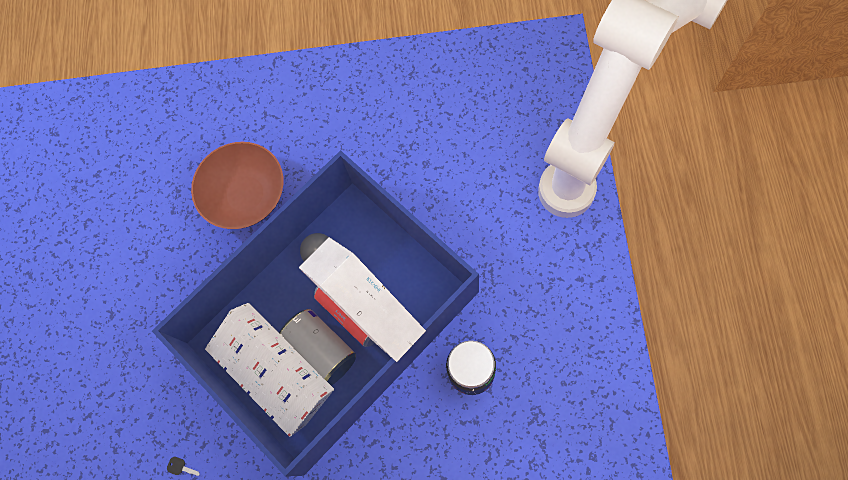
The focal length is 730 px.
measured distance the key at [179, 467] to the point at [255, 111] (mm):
626
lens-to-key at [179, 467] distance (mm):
1148
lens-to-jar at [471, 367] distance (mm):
1072
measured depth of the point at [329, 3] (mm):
2347
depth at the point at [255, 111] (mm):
1331
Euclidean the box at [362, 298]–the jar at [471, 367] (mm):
203
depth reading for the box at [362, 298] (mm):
996
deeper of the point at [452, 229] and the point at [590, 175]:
point at [452, 229]
